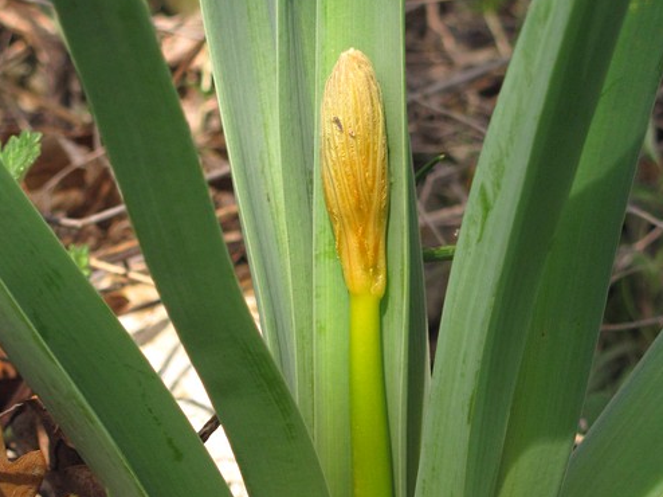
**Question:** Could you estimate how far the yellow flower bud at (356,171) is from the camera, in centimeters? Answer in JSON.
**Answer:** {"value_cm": 35.8}

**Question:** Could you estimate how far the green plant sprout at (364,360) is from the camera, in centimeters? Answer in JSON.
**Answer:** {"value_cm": 36.2}

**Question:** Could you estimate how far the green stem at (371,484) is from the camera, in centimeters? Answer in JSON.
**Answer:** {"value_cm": 36.2}

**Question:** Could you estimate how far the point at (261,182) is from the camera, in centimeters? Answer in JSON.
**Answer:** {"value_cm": 38.4}

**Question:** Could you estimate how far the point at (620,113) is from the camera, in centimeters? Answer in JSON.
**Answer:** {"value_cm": 34.0}

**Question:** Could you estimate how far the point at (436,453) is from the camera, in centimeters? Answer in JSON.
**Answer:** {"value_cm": 33.0}

